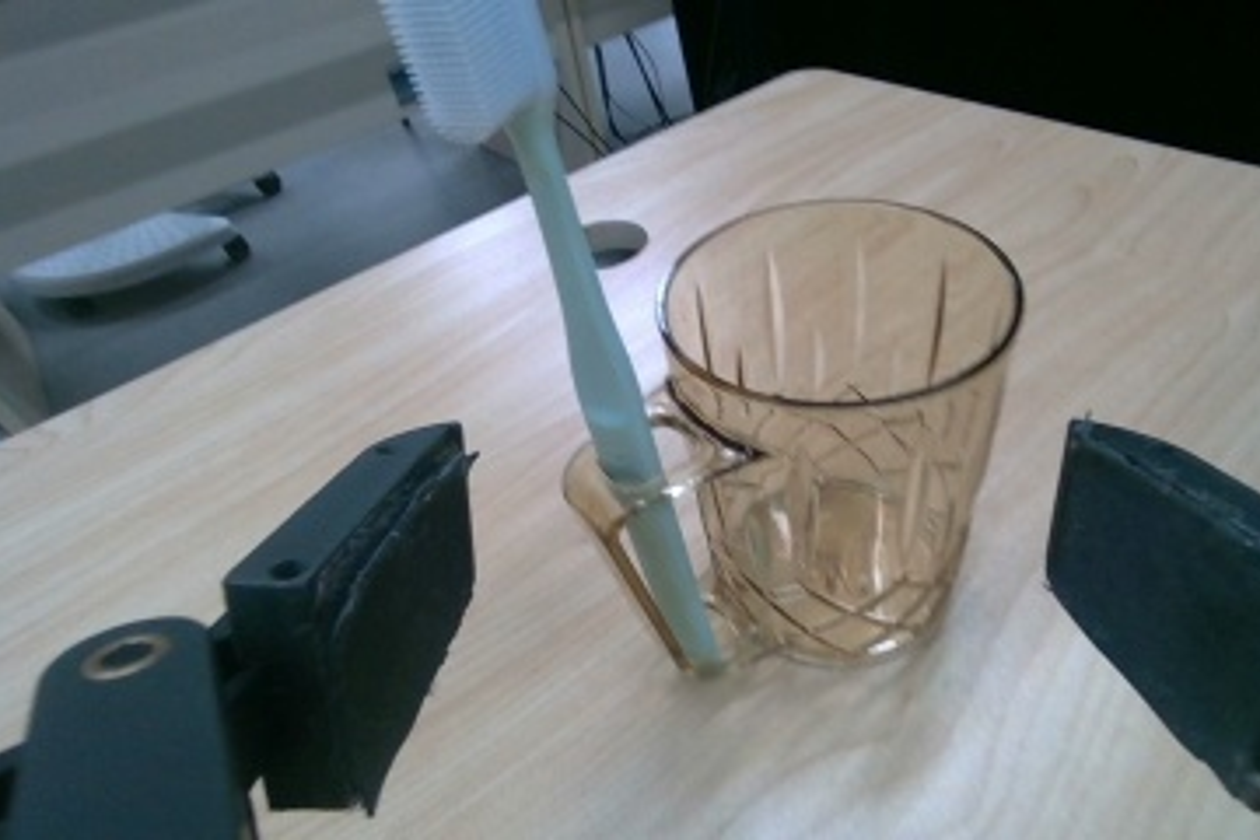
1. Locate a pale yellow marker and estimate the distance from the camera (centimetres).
This photo doesn't show any pale yellow marker.
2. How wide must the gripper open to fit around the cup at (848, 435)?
6.6 cm
